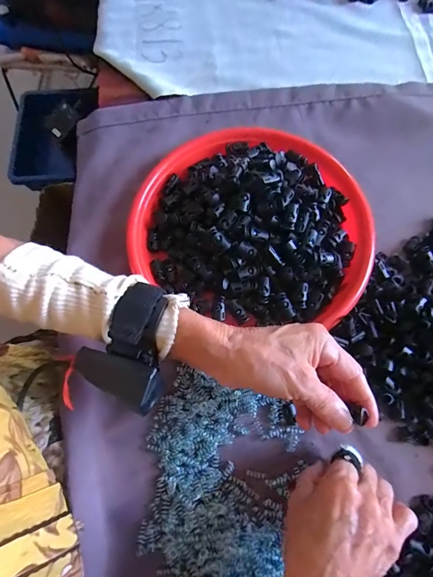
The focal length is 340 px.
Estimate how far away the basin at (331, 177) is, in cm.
36.6
